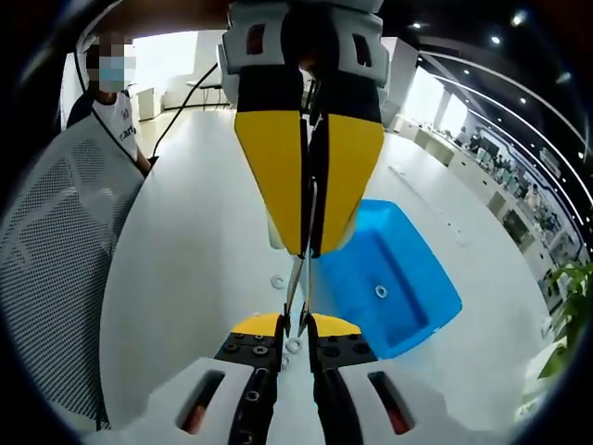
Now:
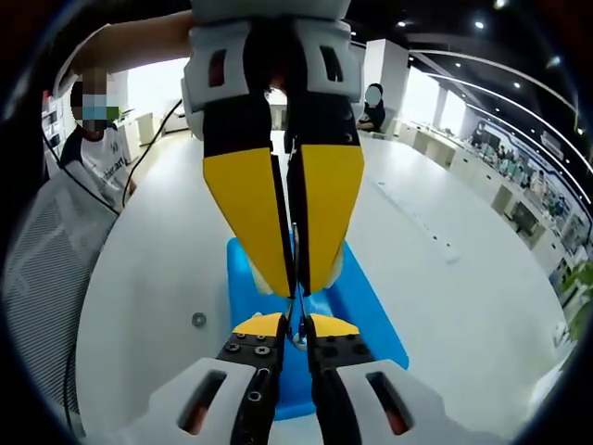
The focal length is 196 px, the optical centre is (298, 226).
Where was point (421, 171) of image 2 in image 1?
[428, 167]
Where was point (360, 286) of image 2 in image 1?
[416, 246]
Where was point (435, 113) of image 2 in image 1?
[437, 114]
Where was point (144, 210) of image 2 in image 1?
[179, 172]
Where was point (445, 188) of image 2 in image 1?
[449, 185]
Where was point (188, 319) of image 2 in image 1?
[264, 278]
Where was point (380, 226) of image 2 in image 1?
[407, 207]
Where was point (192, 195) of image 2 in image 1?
[233, 161]
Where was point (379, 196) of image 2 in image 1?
[401, 183]
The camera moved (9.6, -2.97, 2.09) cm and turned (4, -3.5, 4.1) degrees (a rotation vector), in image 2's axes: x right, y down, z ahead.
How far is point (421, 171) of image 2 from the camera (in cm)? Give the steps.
Match in image 1: (428, 167)
Lens distortion: too large to triangulate
Estimated depth ≈ 61.1 cm
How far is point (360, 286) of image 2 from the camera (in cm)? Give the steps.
Match in image 1: (416, 246)
Lens distortion: too large to triangulate
Estimated depth ≈ 17.0 cm
